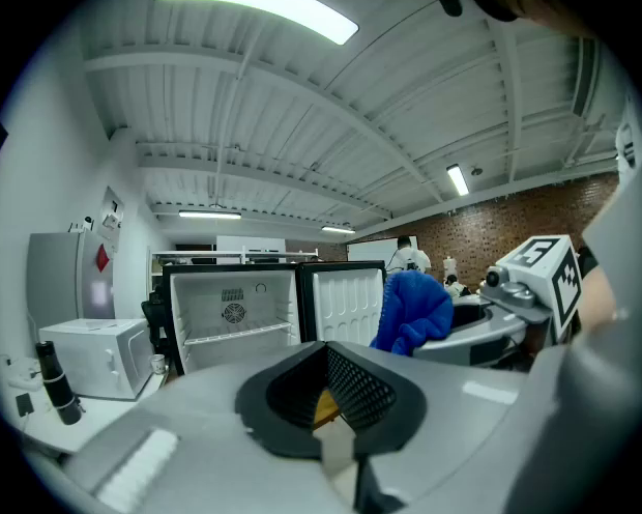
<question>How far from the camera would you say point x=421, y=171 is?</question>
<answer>233.3 cm.</answer>
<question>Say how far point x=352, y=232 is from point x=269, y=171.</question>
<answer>293.8 cm.</answer>
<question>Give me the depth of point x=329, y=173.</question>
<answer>254.7 cm.</answer>
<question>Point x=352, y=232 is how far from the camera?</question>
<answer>458.2 cm.</answer>
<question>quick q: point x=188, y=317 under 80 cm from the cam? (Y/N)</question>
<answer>Y.</answer>
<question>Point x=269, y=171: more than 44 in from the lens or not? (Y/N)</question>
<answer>Y.</answer>
